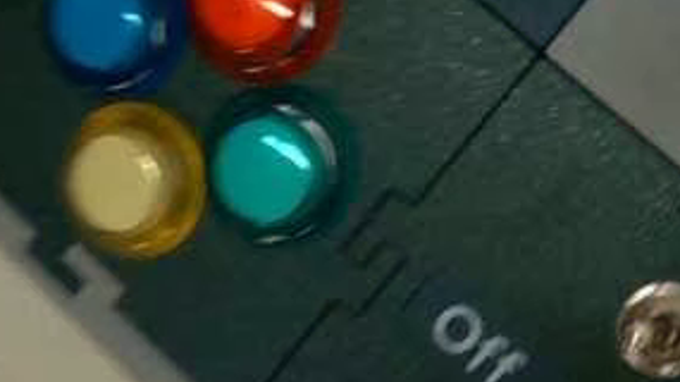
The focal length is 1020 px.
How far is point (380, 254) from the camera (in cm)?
20.4
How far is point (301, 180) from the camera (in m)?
0.20
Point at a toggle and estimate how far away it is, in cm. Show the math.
Location: (664, 333)
Edge pixels: (665, 280), (665, 378)
Size in the image = 378 - 280 = 98 px
Real size ≈ 1.8 cm
Depth = focal length * real size / size in the image = 1020 * 1.8 / 98 = 18.7 cm
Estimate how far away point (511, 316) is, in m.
0.20
